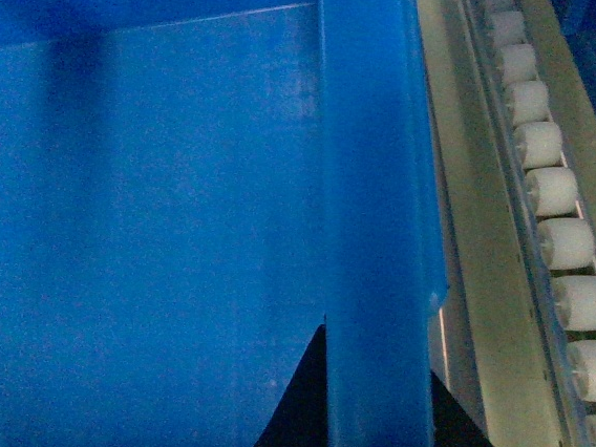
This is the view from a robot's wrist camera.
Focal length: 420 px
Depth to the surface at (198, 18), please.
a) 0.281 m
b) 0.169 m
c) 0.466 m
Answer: a
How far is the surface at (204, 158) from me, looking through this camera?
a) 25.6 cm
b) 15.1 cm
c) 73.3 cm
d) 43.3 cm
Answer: a
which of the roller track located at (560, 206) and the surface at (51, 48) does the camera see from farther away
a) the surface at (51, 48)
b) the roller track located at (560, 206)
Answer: a
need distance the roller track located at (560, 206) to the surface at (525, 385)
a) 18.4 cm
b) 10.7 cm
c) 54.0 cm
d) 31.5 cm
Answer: b
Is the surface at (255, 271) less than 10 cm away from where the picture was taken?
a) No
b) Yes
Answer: a
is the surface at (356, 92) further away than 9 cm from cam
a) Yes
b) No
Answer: b
